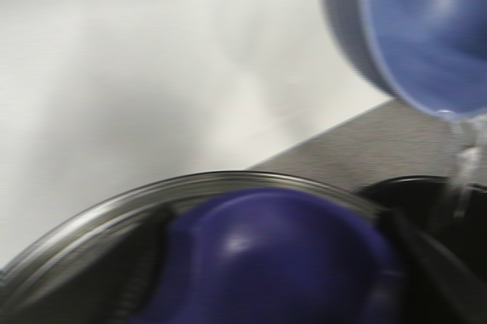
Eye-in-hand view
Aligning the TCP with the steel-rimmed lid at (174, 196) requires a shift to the left.
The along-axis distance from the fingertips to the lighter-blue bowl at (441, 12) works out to 160mm.
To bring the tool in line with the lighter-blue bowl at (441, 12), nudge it right.
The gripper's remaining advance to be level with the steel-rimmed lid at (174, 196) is 50mm.
